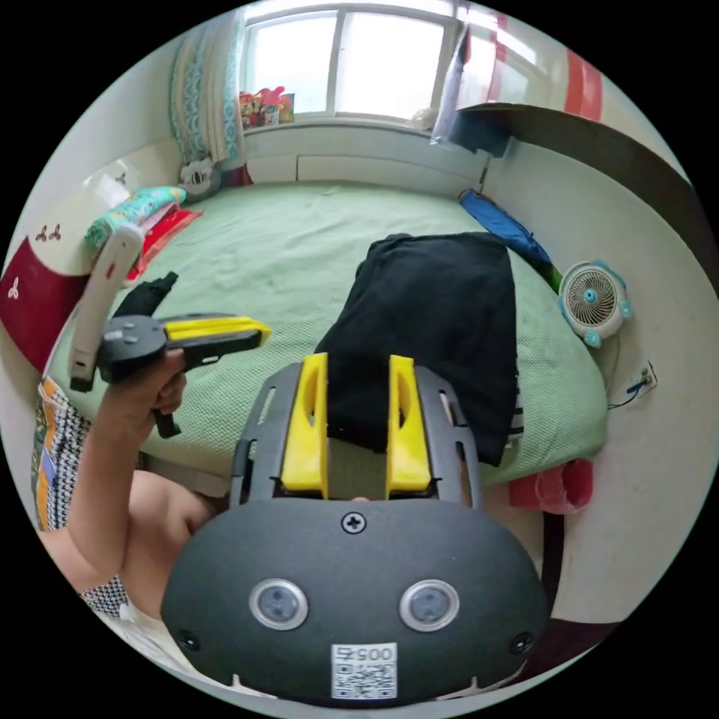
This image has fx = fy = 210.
What's the spatial distance between the spot at (282, 220) and the spot at (493, 231)?
1) 19.8 inches
2) 197.6 inches
3) 42.6 inches
4) 91.7 inches
3

Calculate the distance from the spot at (194, 444) to the spot at (335, 253).
1) 13.0 inches
2) 45.5 inches
3) 84.8 inches
4) 24.3 inches
4

Say whether the spot at (335, 253) is located less than 15 inches from the camera that shot this.
1) No
2) Yes
1

What's the front-to-back distance from the spot at (475, 336) to the spot at (282, 220), relative to the camera?
1) 10.8 inches
2) 18.1 inches
2

Along the viewing direction, how far away is the spot at (447, 320)?
1) 11.3 inches
2) 7.9 inches
1

Find the distance between the spot at (475, 336) and the spot at (342, 244).
1) 21.5 inches
2) 12.6 inches
3) 7.4 inches
1

